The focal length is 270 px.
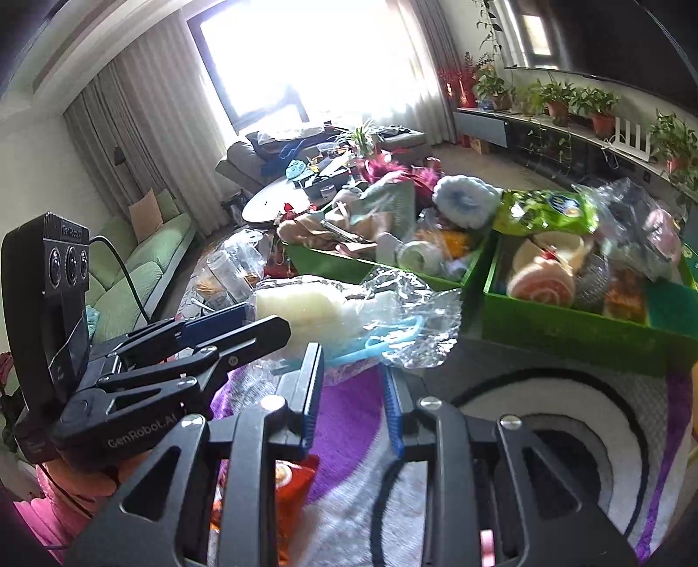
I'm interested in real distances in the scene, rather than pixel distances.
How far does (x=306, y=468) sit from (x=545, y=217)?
0.33m

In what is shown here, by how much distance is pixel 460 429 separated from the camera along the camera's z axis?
0.06 m

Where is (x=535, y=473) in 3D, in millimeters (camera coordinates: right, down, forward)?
(49, 50, 45)

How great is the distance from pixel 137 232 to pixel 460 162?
115.55 inches

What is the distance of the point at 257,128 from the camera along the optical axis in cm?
210.0

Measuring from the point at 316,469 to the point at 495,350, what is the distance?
0.20 meters

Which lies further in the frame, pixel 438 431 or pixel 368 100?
pixel 368 100

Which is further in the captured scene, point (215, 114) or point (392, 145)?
point (215, 114)

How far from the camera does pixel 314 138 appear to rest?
1.50 meters

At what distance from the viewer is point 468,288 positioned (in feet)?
0.74

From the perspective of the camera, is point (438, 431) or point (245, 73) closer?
point (438, 431)

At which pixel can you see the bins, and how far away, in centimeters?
[567,327], 17.1 centimeters

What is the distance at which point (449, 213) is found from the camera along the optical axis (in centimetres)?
28.8

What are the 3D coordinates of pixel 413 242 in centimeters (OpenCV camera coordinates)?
(6.2, -4.2, 26.0)

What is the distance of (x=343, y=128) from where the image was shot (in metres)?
1.50

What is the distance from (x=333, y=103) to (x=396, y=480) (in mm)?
2652

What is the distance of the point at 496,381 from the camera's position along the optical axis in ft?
0.69

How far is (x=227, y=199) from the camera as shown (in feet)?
7.43
